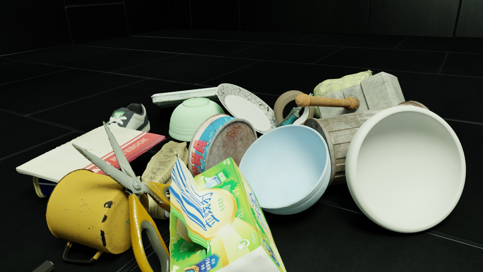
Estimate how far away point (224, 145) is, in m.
0.571
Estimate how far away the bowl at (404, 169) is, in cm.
50.7
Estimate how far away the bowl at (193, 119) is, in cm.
85.1
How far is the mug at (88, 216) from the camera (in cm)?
47.2
